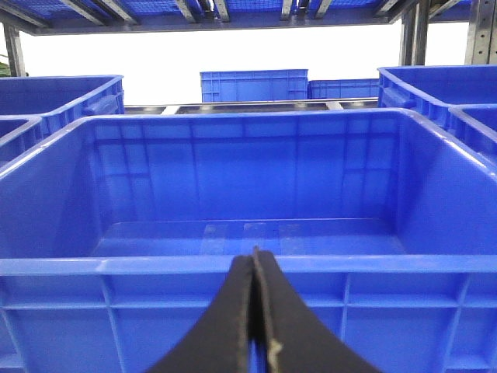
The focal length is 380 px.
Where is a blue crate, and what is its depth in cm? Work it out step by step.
Pixel: (266, 85)
Endpoints: (202, 87), (307, 84)
Apparent size = sqrt((307 - 202)^2 + (87 - 84)^2) = 105 px
Physical size: about 42.3 cm
Distance from the camera = focal length * physical size / apparent size = 380 * 42.3 / 105 = 153.1 cm
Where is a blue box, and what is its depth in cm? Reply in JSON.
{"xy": [347, 88], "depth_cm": 186.9}
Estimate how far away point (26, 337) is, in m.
0.237
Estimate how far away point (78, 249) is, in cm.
46.6
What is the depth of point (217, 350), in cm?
6.8
